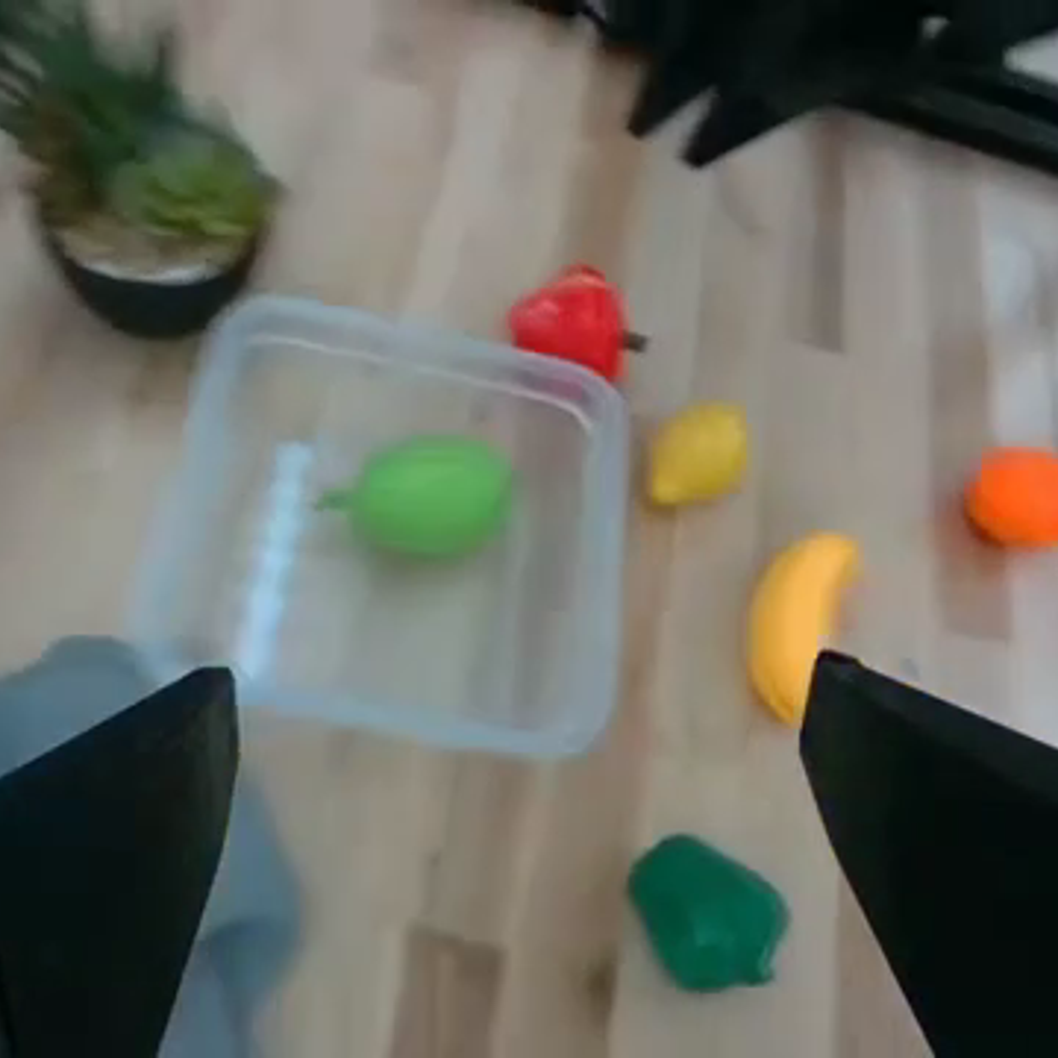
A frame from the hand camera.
For my lab report, what is the width of the tupperware (m)? No need to be exact.
~0.17 m
Could you estimate how far the tupperware is from the camera (m)? No need to be exact.
~0.40 m
